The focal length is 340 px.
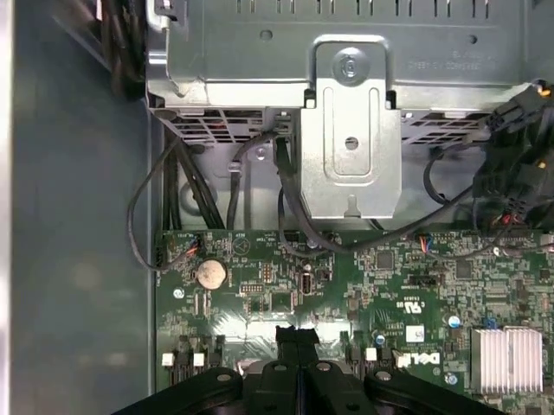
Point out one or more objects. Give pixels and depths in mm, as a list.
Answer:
- green circuit board (259, 298): 244 mm

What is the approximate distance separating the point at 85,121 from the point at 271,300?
0.161 m

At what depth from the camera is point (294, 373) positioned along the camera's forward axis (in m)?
0.106

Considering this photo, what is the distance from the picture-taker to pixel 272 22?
16.2 cm

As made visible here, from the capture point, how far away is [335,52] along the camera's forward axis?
0.534ft

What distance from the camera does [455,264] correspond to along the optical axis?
0.247m

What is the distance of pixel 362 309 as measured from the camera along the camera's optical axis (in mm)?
245

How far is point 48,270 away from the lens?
0.121 metres

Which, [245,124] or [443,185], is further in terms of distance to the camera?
[443,185]

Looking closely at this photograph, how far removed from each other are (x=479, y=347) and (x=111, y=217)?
254 millimetres

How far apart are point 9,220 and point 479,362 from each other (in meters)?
0.282

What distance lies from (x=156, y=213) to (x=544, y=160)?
232 millimetres

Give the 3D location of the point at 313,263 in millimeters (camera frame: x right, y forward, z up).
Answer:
(26, 244, -37)

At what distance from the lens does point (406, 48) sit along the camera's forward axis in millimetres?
164

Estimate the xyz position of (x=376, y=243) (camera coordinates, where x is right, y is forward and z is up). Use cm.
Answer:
(7.0, 23.8, -2.2)

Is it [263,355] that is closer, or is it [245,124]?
[245,124]

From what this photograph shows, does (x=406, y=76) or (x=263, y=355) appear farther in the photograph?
(x=263, y=355)

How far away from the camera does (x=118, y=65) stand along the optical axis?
0.158 meters
